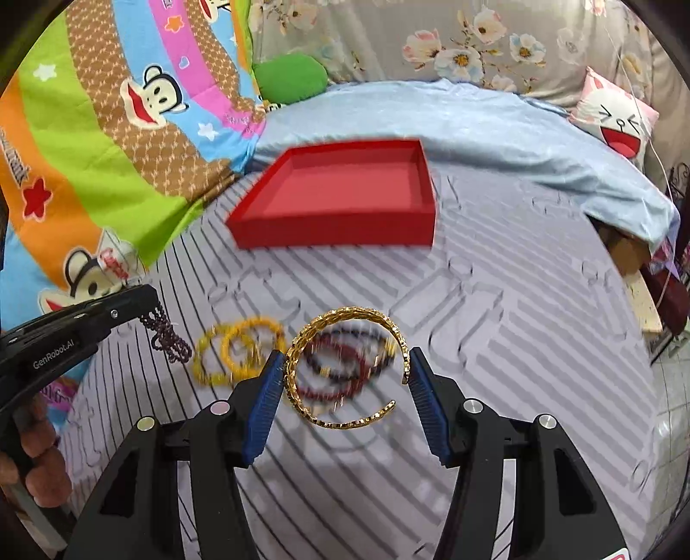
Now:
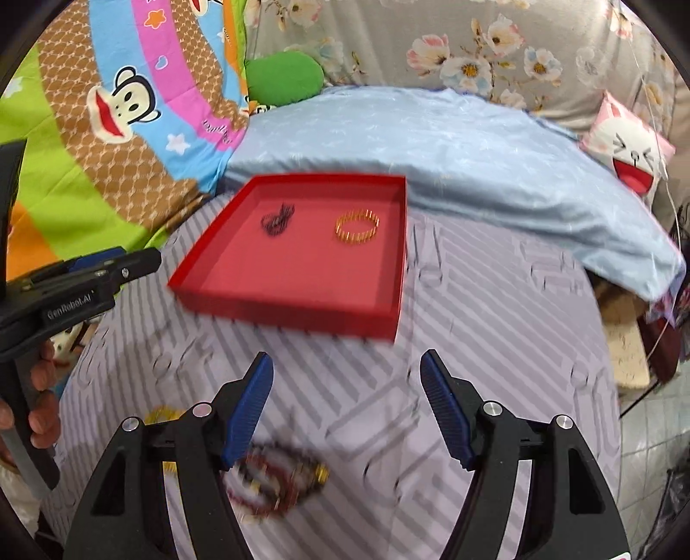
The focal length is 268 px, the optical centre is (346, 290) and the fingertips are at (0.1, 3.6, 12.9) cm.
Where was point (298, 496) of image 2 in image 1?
[370, 372]
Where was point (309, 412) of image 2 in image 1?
[370, 299]
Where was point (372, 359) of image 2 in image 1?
[416, 259]
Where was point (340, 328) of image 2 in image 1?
[385, 240]
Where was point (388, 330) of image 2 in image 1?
[427, 230]
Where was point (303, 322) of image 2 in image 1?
[352, 237]
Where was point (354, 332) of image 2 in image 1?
[398, 241]
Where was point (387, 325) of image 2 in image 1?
[427, 225]
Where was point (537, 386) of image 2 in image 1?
[555, 276]
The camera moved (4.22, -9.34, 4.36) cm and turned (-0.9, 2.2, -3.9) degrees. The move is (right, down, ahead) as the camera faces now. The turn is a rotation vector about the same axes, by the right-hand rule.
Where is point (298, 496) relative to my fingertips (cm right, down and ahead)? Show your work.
In image 1: (370, 372)
Lens distortion: too large to triangulate
Depth by eye ≈ 15.4 cm
Right of the camera ≈ -3.5 cm
Down from the camera ≈ 15.5 cm
From the fingertips = (right, down, depth) − fingertips = (-3.5, 15.5, 15.4) − (0.1, 3.6, 12.9) = (-3.6, 11.9, 2.5) cm
Would closing now pinch that exact spot? no
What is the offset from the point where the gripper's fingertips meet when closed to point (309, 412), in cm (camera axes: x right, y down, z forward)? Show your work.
In image 1: (370, 299)
Lens distortion: too large to triangulate
Depth by eye ≈ 20.1 cm
Right of the camera ≈ -3.0 cm
Down from the camera ≈ 10.0 cm
From the fingertips = (right, down, depth) − fingertips = (-3.0, 10.0, 20.1) − (0.1, 3.6, 12.9) = (-3.1, 6.4, 7.2) cm
Would closing now pinch that exact spot? no
